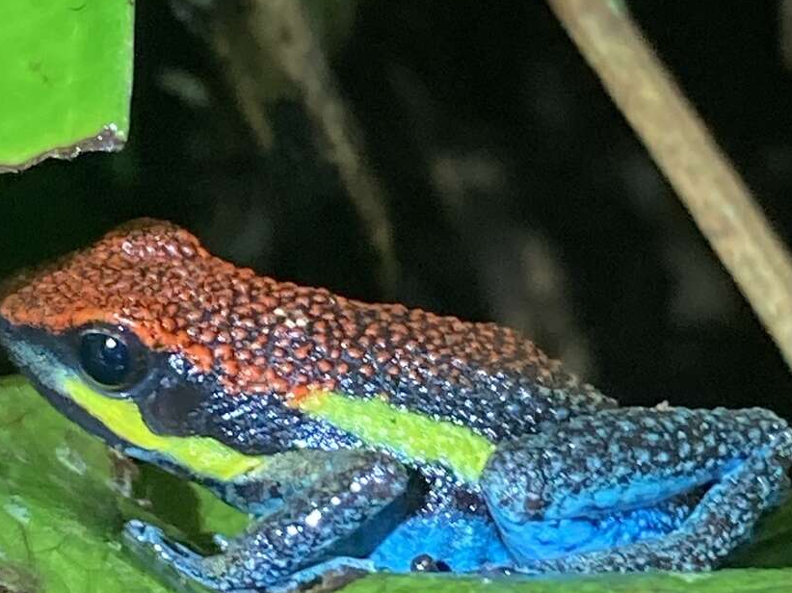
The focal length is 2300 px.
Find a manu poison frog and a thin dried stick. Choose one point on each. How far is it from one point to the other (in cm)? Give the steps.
Manu poison frog: at (373, 427), depth ≈ 8.7 cm
Thin dried stick: at (661, 108), depth ≈ 9.5 cm
Offset across the image ≈ 1.7 cm
Depth offset = 9.5 − 8.7 = 0.8 cm
Straight-line distance = √(offset across the image² + depth offset²) = √(1.7² + 0.8²) = 1.9 cm
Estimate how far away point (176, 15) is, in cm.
8.7
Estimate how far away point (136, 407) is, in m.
0.082
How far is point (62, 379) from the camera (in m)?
0.080
